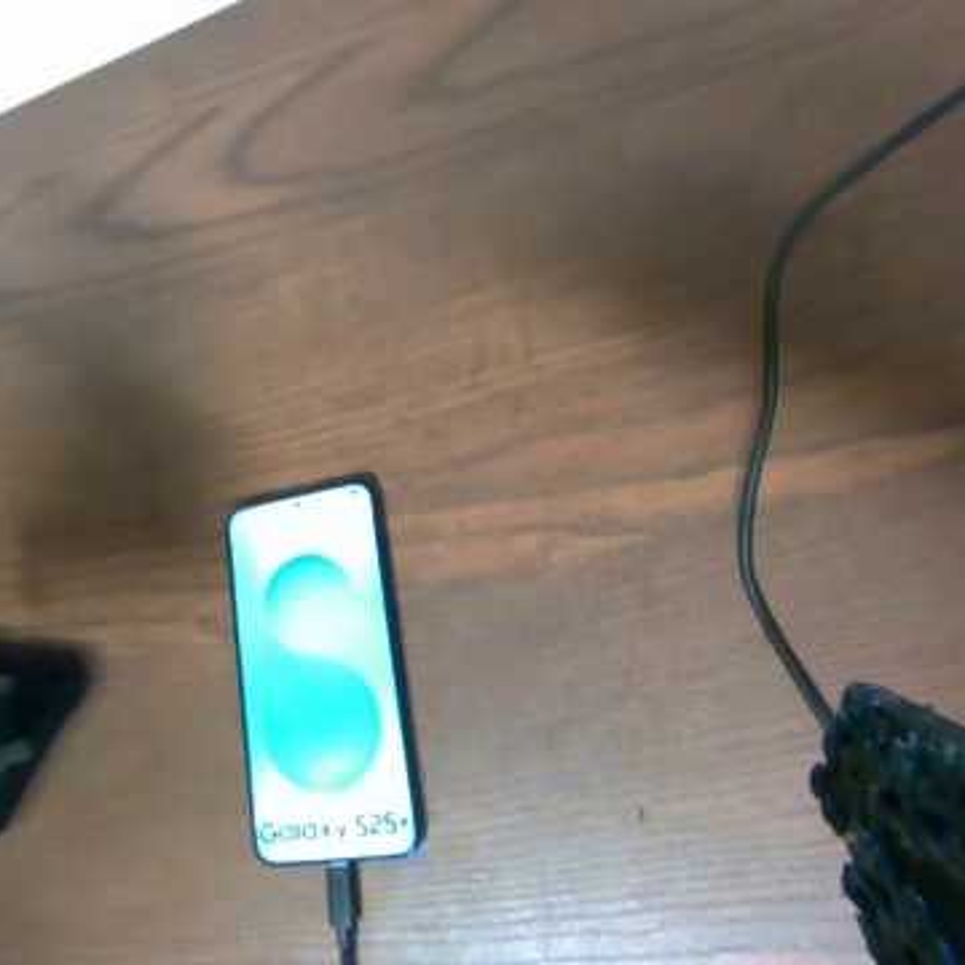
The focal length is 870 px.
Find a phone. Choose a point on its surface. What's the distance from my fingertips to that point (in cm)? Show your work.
Where the fingertips would meet: pixel (354, 797), depth ≈ 9.5 cm
Phone: pixel (325, 722), depth ≈ 37.1 cm
Ahead = object depth - fingertip depth = 37.1 - 9.5 = 27.6 cm
Right of the fingertips ≈ -1.3 cm
Down from the fingertips ≈ 6.9 cm
Straight-line distance = sqrt(ahead^2 + right^2 + down^2) = sqrt(27.6^2 + (-1.3)^2 + 6.9^2) = 28.5 cm
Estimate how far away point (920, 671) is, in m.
0.308
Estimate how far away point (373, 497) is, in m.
0.388
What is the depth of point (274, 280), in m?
0.441
